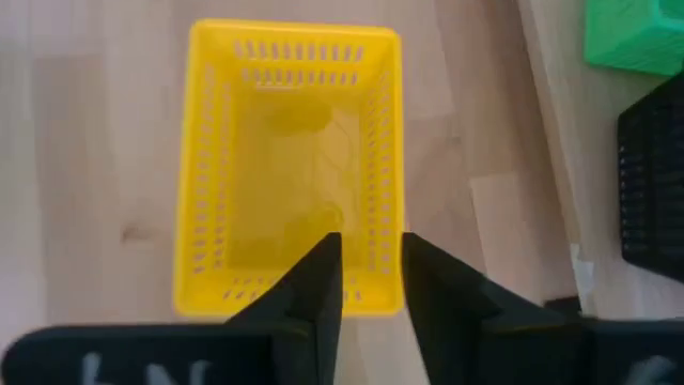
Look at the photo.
Is it more than 20 inches from the camera to the spot at 434,202? Write 1 for yes and 0 for no. -> 0
what depth is the yellow basket seen at 291,160 at
Reply in plain English. -> The range from the camera to the yellow basket seen at 291,160 is 9.3 inches.
Which has more distance from the camera: the spot at 189,112 or the spot at 19,95? Reply in plain English. -> Seen from the camera, of the spot at 19,95 and the spot at 189,112 the further one is the spot at 19,95.
From this vantage point, how far off is the spot at 308,231? Reply in plain English. -> The distance between the lens and the spot at 308,231 is 9.2 inches.
Compute the depth of the spot at 354,65 in camera coordinates. Reply in plain English. -> Relative to the camera, the spot at 354,65 sits at a depth of 8.3 inches.
For this image, determine the depth of the spot at 84,41. Reply in plain English. -> The range from the camera to the spot at 84,41 is 9.2 inches.
